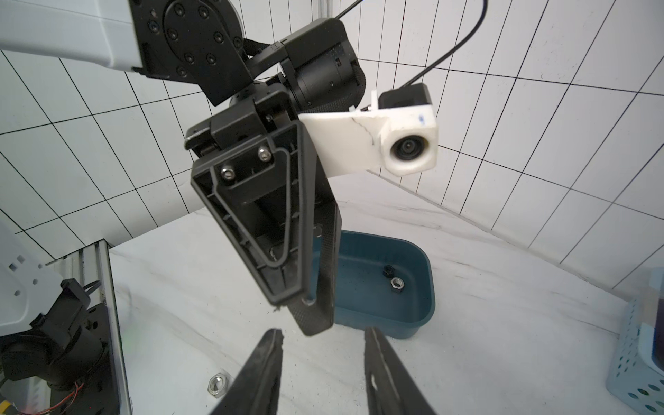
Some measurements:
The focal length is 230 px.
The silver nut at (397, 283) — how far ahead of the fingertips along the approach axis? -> About 28.3cm.
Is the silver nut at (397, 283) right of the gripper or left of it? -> Right.
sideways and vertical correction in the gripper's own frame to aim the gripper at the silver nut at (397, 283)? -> 14.3cm to the right, 23.7cm down.
